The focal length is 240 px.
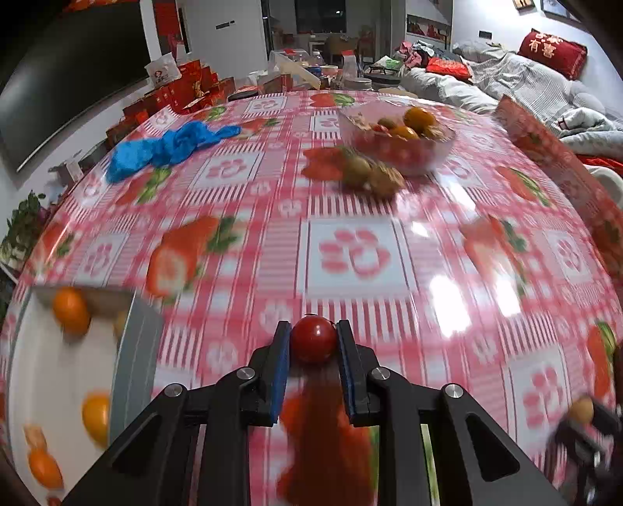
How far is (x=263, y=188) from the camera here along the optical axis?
8.28 inches

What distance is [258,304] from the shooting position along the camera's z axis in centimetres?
14.3

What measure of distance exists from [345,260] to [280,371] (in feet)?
0.300

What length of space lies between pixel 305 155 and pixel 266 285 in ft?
0.536

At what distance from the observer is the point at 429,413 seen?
0.208 feet

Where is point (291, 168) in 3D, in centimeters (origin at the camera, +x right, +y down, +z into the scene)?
(-2.2, -9.9, 22.8)

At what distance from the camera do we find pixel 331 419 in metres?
0.102

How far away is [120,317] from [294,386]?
111 millimetres

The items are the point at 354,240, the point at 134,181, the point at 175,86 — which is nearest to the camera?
the point at 354,240

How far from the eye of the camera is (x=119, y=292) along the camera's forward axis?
0.113 m

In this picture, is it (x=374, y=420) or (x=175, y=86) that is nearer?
(x=374, y=420)

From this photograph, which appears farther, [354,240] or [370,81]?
[370,81]

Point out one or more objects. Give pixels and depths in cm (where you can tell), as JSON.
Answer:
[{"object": "white tray", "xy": [35, 373]}, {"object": "strawberry-print tablecloth", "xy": [350, 202], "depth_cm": 19.3}, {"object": "red cherry tomato", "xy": [313, 344], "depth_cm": 11.3}]

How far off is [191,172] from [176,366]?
0.737 feet

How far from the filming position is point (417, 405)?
0.216 ft

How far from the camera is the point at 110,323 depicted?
0.125m

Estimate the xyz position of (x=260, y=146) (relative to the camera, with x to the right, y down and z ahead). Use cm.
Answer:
(-6.6, -15.0, 26.8)

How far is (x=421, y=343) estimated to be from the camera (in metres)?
0.122
